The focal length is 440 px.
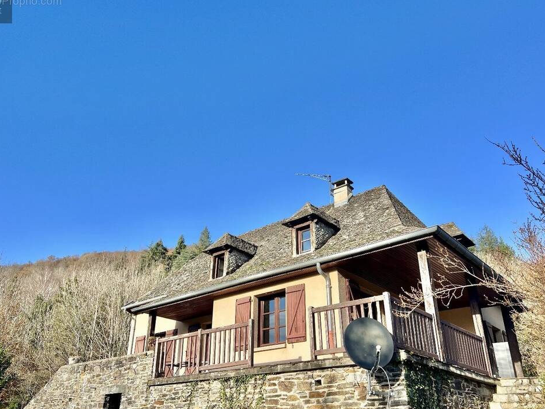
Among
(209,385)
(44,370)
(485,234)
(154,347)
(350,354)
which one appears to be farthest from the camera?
(485,234)

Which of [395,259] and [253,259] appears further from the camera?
[253,259]

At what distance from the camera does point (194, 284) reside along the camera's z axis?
1425 cm

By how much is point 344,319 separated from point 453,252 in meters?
3.13

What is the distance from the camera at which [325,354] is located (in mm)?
8197

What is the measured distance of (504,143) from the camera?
4.41 meters

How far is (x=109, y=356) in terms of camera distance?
833 inches

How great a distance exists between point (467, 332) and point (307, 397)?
14.0 feet

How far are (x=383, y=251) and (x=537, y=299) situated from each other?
3.56 meters

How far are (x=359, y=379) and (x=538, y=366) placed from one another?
4636 mm

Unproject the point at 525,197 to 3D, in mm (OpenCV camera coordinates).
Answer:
(2471, -68, 4305)

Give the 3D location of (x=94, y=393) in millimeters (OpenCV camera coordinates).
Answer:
(-5183, 5501, 12626)

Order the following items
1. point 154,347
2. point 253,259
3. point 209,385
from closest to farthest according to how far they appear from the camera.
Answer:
point 209,385 < point 154,347 < point 253,259

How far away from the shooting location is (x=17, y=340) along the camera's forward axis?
24.4 metres

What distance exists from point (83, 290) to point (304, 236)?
1666cm

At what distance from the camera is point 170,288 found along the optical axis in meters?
15.7

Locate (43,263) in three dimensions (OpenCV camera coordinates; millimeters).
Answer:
(-33749, 8680, 64040)

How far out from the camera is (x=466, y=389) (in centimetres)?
871

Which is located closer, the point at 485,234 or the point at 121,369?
the point at 121,369

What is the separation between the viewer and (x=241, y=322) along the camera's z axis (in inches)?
440

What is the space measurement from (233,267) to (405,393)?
7534 millimetres

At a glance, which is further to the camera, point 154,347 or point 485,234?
point 485,234

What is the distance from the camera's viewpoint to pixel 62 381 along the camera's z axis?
13792 millimetres
